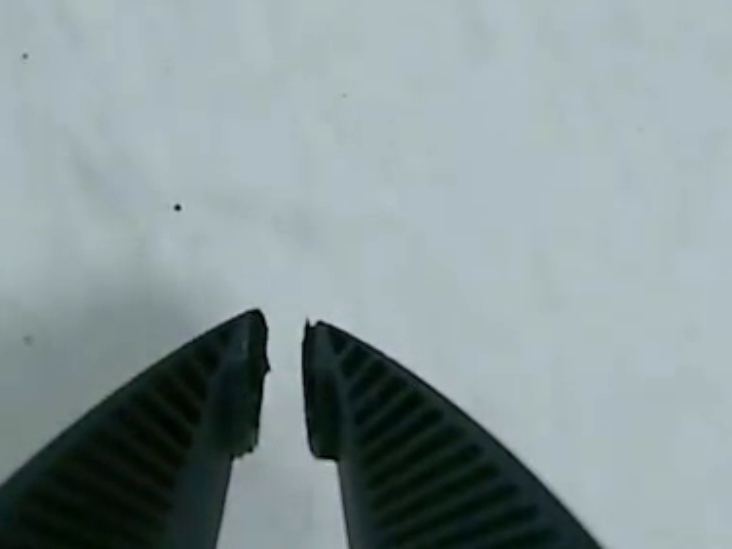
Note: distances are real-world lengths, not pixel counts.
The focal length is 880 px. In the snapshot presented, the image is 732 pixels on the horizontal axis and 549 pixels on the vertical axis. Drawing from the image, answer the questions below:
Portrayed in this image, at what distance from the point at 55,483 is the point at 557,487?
10.2 cm

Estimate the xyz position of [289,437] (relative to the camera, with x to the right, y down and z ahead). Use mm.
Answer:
(-14, 30, 162)

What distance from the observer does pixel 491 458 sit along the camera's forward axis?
10.5cm

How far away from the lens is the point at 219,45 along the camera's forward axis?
0.157m

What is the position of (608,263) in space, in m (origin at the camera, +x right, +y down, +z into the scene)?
(0.045, -0.002, 0.167)

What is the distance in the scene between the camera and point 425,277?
0.535 feet

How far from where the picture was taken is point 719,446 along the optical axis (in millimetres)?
171

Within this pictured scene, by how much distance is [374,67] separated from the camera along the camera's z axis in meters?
0.160

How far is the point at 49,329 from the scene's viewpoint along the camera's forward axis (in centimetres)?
15.6

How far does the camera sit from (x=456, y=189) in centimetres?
16.3

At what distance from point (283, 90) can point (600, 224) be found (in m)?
0.064

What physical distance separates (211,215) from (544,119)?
0.065 m

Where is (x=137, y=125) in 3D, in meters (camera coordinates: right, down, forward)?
(-0.041, -0.027, 0.156)

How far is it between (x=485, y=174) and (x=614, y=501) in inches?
2.58

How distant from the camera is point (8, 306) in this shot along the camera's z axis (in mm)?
155

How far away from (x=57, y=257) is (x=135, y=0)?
49mm

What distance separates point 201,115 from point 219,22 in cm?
1.7

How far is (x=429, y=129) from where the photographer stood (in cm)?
16.2
